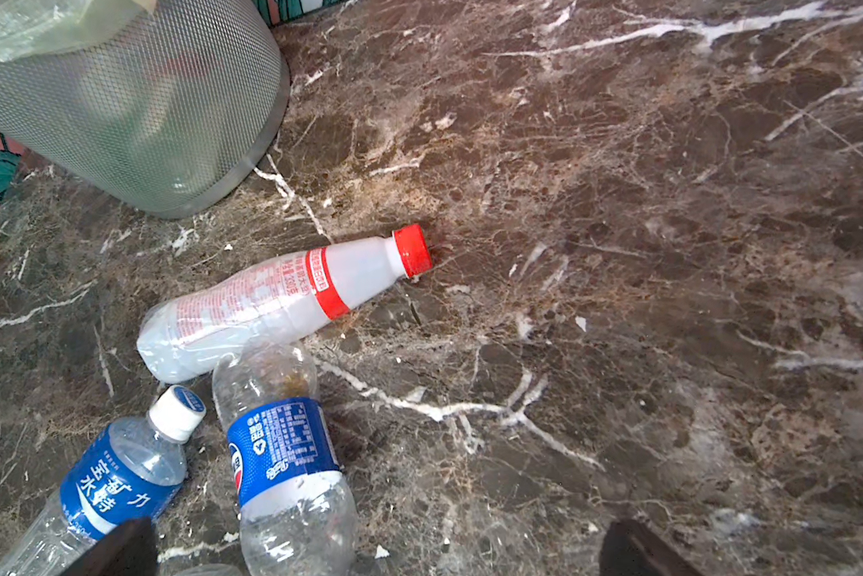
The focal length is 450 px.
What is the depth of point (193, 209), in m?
0.426
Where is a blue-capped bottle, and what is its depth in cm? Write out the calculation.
Pixel: (298, 522)
Endpoints: (240, 513), (351, 493)
Apparent size = sqrt((351 - 240)^2 + (513 - 493)^2) = 113 px
True size: about 5.8 cm
Depth = focal length * true size / apparent size = 450 * 5.8 / 113 = 23.1 cm
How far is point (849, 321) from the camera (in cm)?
20.3
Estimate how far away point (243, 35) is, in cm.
37.2
